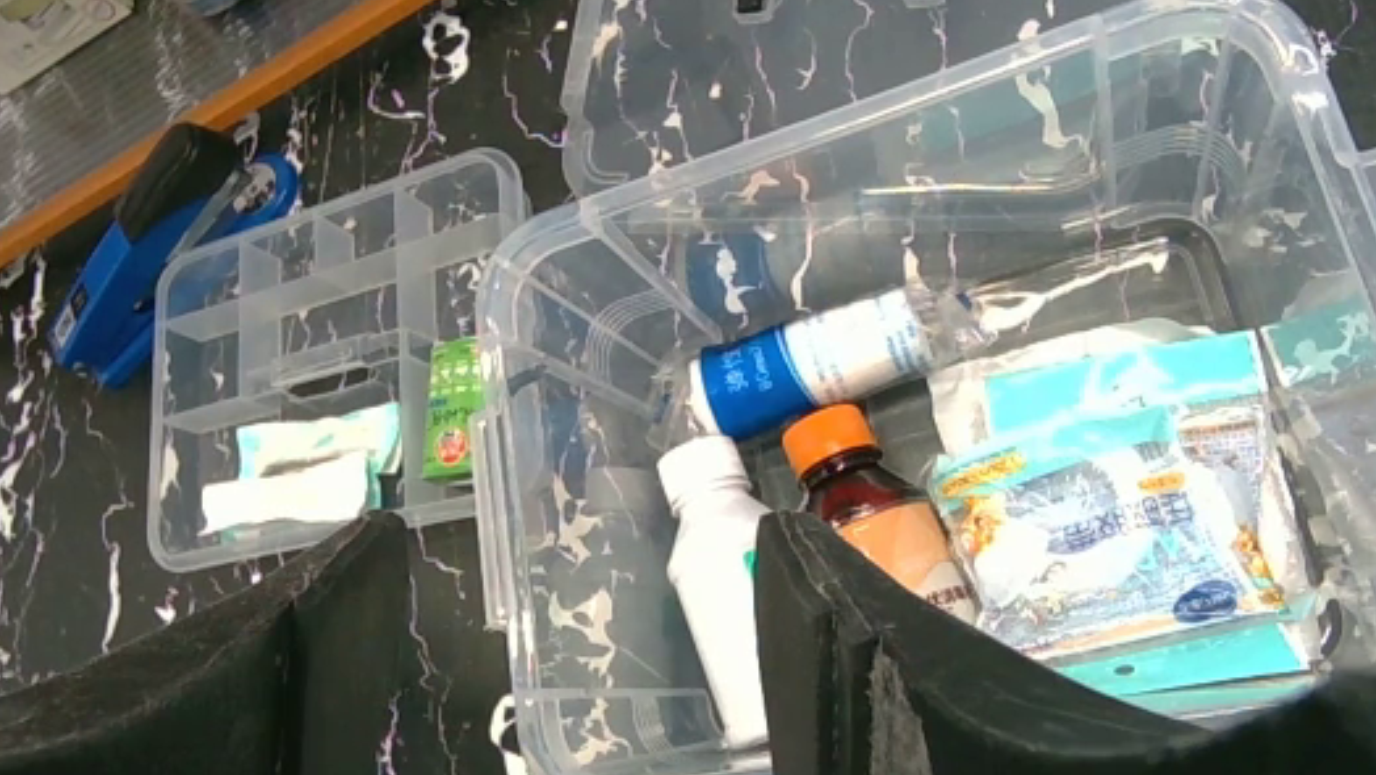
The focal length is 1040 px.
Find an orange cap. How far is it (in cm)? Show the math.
Position in the image: (838, 429)
Edges: (785, 452), (864, 422)
Apparent span = sqrt((864 - 785)^2 + (452 - 422)^2) = 85 px
True span: about 2.8 cm
Distance = focal length * true span / apparent span = 1040 * 2.8 / 85 = 34.3 cm
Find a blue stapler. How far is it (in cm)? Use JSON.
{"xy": [193, 195], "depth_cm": 48.1}
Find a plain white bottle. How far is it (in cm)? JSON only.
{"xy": [712, 563], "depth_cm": 33.4}
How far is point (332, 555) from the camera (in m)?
0.12
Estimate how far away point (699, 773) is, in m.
0.25
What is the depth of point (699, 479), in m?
0.35
